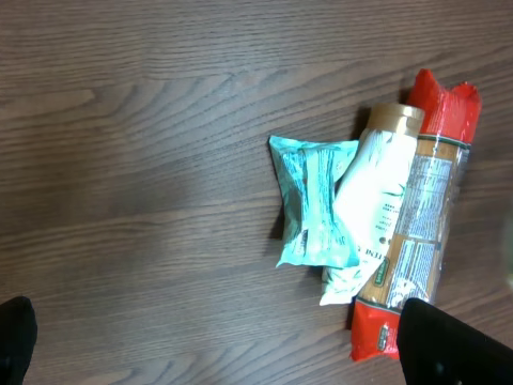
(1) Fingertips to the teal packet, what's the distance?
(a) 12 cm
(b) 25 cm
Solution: (b)
